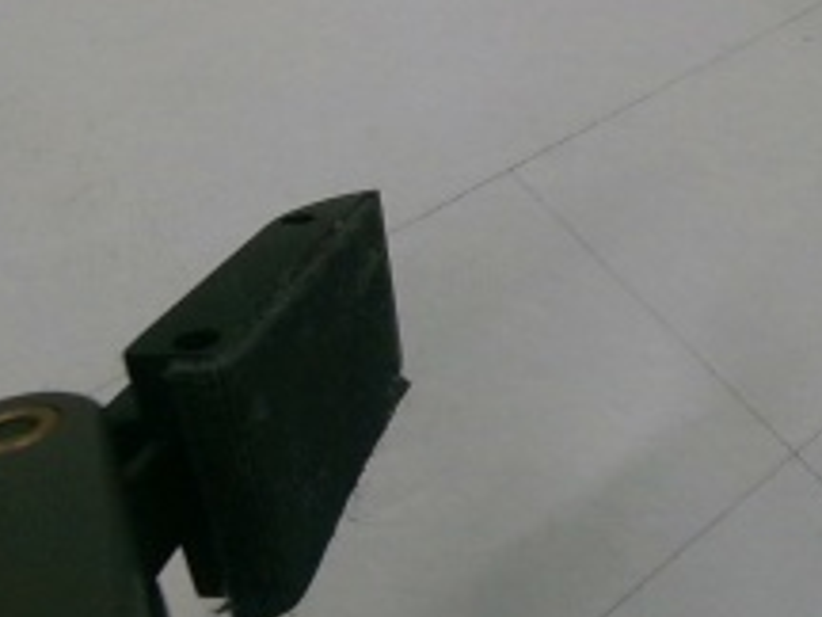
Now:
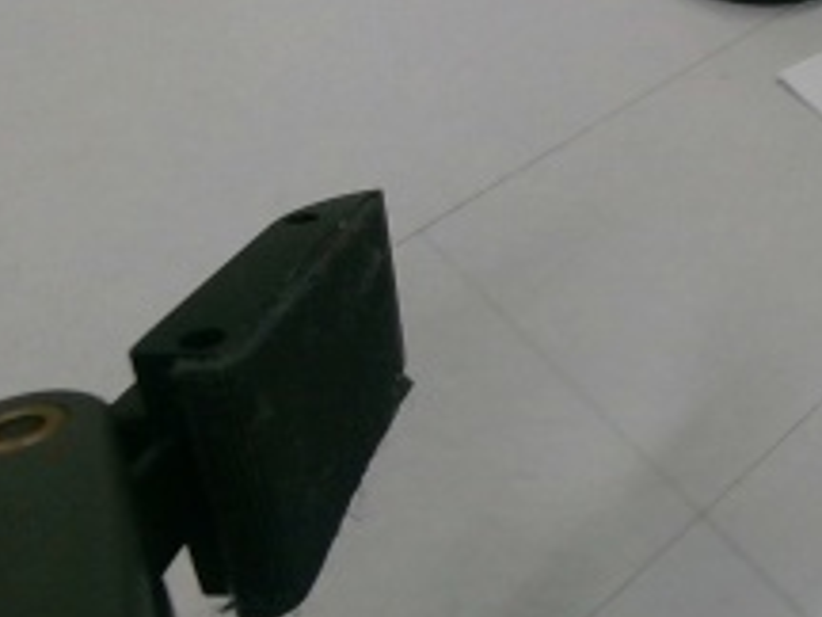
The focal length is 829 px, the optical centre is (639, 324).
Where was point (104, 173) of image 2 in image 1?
[197, 98]
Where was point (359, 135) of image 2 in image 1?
[448, 75]
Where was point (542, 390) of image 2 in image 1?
[635, 327]
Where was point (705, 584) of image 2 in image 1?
[800, 521]
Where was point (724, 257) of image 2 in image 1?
[812, 210]
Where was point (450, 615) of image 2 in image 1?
[549, 536]
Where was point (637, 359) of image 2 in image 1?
[728, 303]
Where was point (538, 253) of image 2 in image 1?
[628, 197]
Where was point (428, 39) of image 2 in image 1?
out of view
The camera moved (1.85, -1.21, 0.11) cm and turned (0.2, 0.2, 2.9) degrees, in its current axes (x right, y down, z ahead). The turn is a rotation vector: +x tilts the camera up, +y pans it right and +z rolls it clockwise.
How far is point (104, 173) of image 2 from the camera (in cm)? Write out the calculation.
Same point in image 1: (197, 98)
Lens distortion: small
Corrected for the turn = (197, 98) rotated by (-0.2, -0.2, -2.9) degrees = (183, 123)
Disparity in x = 183 - 104 = 79 px
Pixels from centre = 183 - 639 = -456 px
Depth = (focal length * move right - pixels from centre * move ahead) / disparity = (829 * 1.85 - (-456) * 0.11) / 79 = (1533.65 - (-50.16)) / 79 = 1583.81 / 79 = 20.0 cm
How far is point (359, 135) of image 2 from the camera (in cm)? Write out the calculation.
Same point in image 1: (448, 75)
Lens distortion: small
Corrected for the turn = (448, 75) rotated by (-0.2, -0.2, -2.9) degrees = (433, 88)
Disparity in x = 433 - 359 = 74 px
Pixels from centre = 433 - 639 = -206 px
Depth = (focal length * move right - pixels from centre * move ahead) / disparity = (829 * 1.85 - (-206) * 0.11) / 74 = (1533.65 - (-22.66)) / 74 = 1556.31 / 74 = 21.0 cm
